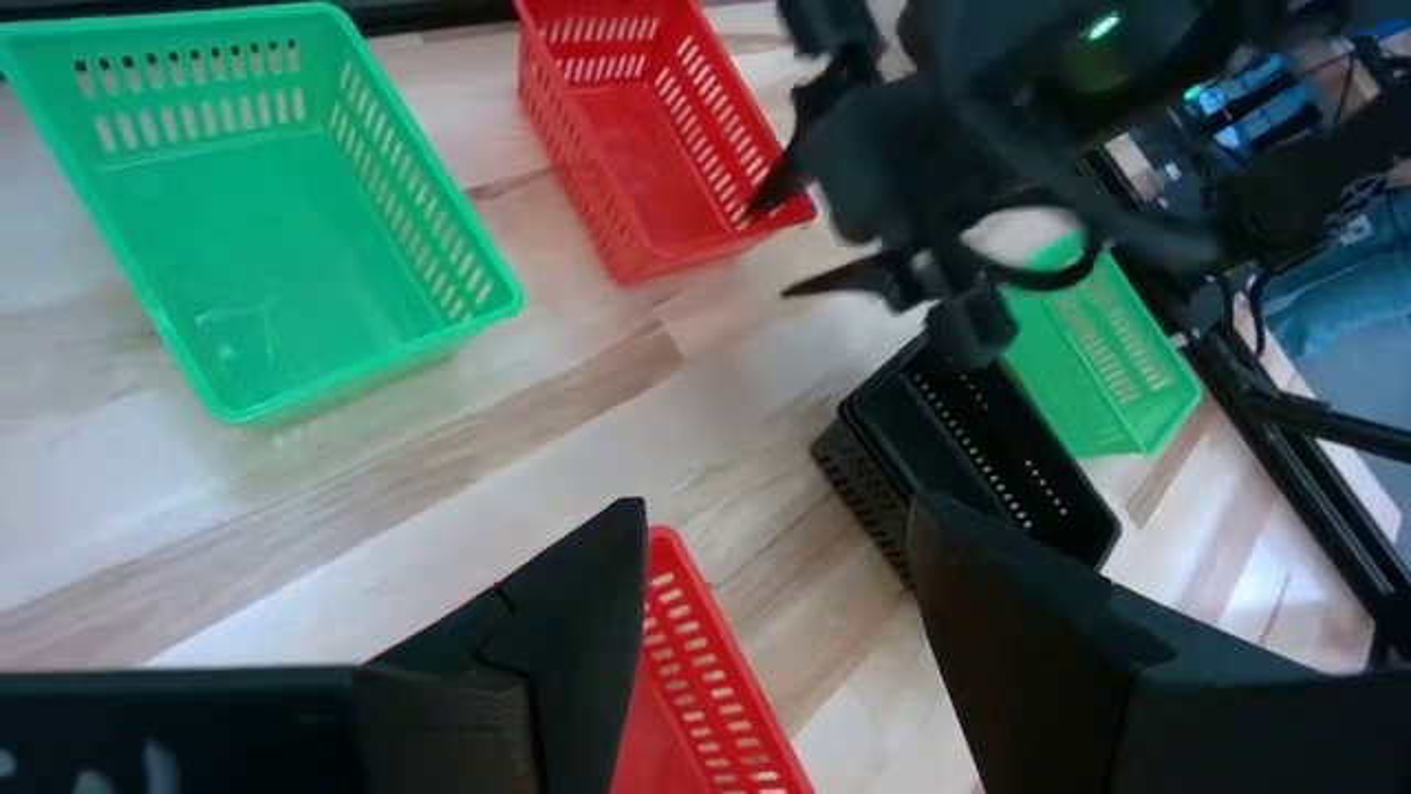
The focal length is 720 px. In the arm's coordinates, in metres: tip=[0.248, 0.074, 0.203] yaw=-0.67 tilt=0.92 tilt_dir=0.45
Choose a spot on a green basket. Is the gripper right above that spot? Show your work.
Green basket: pixel (311, 261)
Going straight down, the gripper lands at: (466, 664)
Offset right in the picture ≈ -0.088 m
Offset up in the picture ≈ 0.158 m
Picture right, in the arm's axes = (cos(yaw), sin(yaw)) = (cos(-0.67), sin(-0.67)) = (0.784, -0.621)
Picture up, in the arm's axes = (-sin(yaw), cos(yaw)) = (0.621, 0.784)
Move = offset right × picture right + offset up × picture up = -0.088 × (0.784, -0.621) + 0.158 × (0.621, 0.784) = (0.029, 0.179) m
New position = tip + move = (0.248, 0.074) + (0.029, 0.179) = (0.277, 0.253) m
Length of the move = √(0.029² + 0.179²) = 0.181 m
Lined up (within 0.02 m)? 0.181 ≥ 0.02, so no
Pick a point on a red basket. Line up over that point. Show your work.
Red basket: pixel (633, 95)
Going straight down, the gripper lands at: (466, 664)
Offset right in the picture ≈ 0.051 m
Offset up in the picture ≈ 0.329 m
Picture right, in the arm's axes = (cos(yaw), sin(yaw)) = (cos(-0.67), sin(-0.67)) = (0.784, -0.621)
Picture up, in the arm's axes = (-sin(yaw), cos(yaw)) = (0.621, 0.784)
Move = offset right × picture right + offset up × picture up = 0.051 × (0.784, -0.621) + 0.329 × (0.621, 0.784) = (0.244, 0.226) m
New position = tip + move = (0.248, 0.074) + (0.244, 0.226) = (0.492, 0.300) m
Length of the move = √(0.244² + 0.226²) = 0.333 m
Lined up already (within 0.02 m)? 0.333 ≥ 0.02, so no
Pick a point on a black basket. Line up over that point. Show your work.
Black basket: pixel (938, 431)
Going straight down, the gripper lands at: (466, 664)
Offset right in the picture ≈ 0.257 m
Offset up in the picture ≈ 0.145 m
Picture right, in the arm's axes = (cos(yaw), sin(yaw)) = (cos(-0.67), sin(-0.67)) = (0.784, -0.621)
Picture up, in the arm's axes = (-sin(yaw), cos(yaw)) = (0.621, 0.784)
Move = offset right × picture right + offset up × picture up = 0.257 × (0.784, -0.621) + 0.145 × (0.621, 0.784) = (0.292, -0.046) m
New position = tip + move = (0.248, 0.074) + (0.292, -0.046) = (0.540, 0.028) m
Length of the move = √(0.292² + (-0.046)²) = 0.296 m
Lined up already (within 0.02 m)? 0.296 ≥ 0.02, so no
